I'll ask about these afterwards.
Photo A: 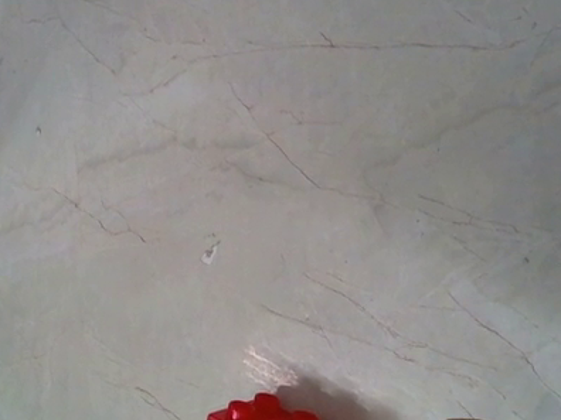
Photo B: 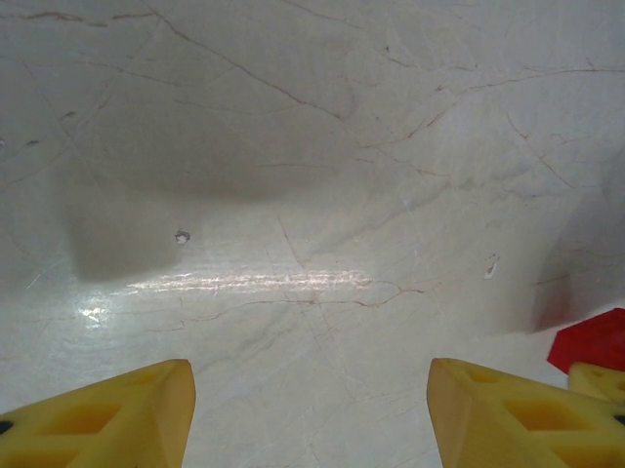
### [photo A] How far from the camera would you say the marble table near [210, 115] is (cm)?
23.2 centimeters.

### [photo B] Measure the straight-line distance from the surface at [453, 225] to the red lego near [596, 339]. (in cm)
10.1 centimeters.

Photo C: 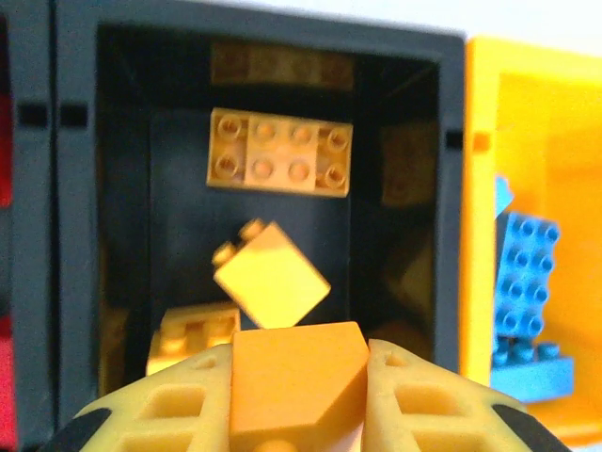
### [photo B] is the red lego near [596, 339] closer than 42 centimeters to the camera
Yes.

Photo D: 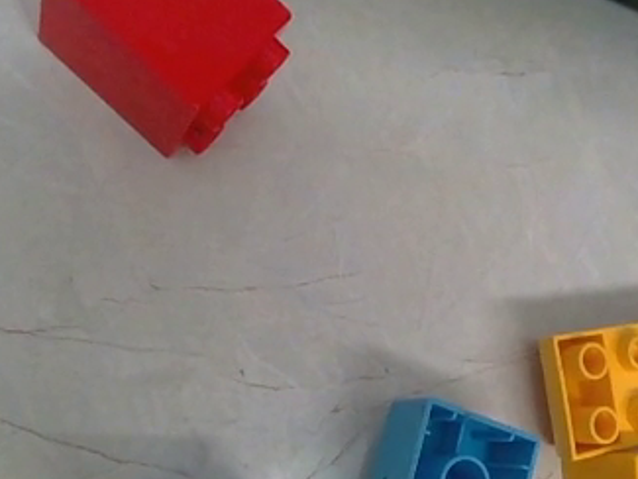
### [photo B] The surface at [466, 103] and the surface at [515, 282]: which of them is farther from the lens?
The surface at [515, 282].

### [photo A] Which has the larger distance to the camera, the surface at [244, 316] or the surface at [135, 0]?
The surface at [135, 0].

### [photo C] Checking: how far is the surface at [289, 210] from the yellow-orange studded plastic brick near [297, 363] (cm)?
11.4 centimeters.

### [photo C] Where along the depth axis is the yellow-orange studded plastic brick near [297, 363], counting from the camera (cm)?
7.8 centimeters.

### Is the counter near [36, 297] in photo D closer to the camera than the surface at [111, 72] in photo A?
Yes.

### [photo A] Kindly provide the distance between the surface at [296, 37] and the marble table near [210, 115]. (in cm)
4.7 centimeters.

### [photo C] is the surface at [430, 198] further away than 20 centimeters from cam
No.

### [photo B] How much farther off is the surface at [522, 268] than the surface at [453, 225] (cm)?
2.6 centimeters.

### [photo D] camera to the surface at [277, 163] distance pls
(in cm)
19.3 centimeters.

